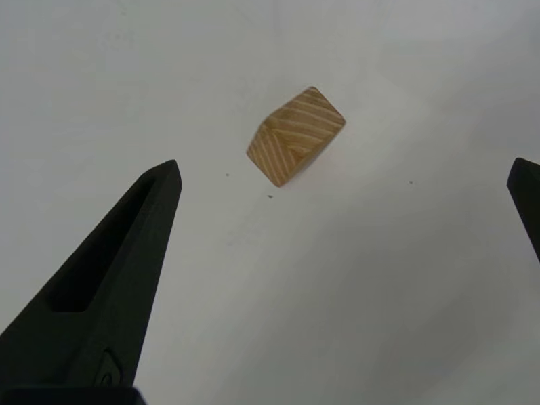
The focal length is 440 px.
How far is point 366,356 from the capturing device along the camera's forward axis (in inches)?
8.77

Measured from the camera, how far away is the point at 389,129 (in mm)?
201

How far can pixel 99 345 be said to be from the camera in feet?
0.249

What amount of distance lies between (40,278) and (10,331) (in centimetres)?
22.2

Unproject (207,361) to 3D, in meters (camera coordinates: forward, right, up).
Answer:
(0.250, -0.034, -0.089)

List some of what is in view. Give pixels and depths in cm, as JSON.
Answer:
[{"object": "desk", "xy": [489, 43], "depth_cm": 18.2}]

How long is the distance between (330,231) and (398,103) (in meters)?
0.070

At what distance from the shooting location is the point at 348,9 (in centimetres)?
19.7

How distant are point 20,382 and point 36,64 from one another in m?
0.229

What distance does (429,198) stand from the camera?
0.201 m

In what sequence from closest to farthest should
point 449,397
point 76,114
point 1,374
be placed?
point 1,374
point 449,397
point 76,114

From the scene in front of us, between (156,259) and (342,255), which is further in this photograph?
(342,255)

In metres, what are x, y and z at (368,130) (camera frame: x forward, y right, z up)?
(0.204, 0.047, 0.034)

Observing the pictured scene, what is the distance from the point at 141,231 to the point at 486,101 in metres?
0.162

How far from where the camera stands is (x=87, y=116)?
24.7 cm

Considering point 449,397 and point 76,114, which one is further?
point 76,114

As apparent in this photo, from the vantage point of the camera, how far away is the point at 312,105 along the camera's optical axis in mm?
203

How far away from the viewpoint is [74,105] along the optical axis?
24.8 cm
